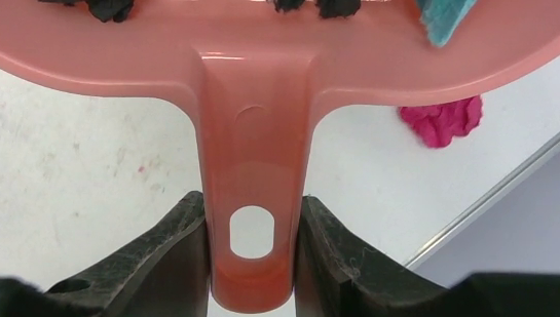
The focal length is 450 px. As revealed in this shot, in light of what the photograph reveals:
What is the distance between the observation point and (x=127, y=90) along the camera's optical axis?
9.2 centimetres

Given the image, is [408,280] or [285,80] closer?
[408,280]

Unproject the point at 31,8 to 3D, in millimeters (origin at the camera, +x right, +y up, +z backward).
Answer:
(-55, 33, -94)

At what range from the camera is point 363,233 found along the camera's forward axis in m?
0.440

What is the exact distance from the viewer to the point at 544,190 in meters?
0.471

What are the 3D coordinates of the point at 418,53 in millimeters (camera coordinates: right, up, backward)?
(31, 23, -100)

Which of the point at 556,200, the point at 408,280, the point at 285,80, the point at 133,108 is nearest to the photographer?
the point at 408,280

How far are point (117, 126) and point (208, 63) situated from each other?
273 millimetres

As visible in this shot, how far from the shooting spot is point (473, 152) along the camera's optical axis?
43.4 centimetres

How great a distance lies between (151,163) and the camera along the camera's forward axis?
364mm

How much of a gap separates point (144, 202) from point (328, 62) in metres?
0.310

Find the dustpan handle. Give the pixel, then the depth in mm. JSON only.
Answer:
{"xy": [252, 148], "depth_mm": 105}

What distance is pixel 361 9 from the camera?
0.111m

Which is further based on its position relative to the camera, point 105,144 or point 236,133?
point 105,144

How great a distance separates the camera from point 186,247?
0.337 ft

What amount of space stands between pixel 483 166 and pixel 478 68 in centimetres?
38.6

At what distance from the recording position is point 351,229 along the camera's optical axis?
43.5 centimetres

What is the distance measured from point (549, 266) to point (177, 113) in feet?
1.181
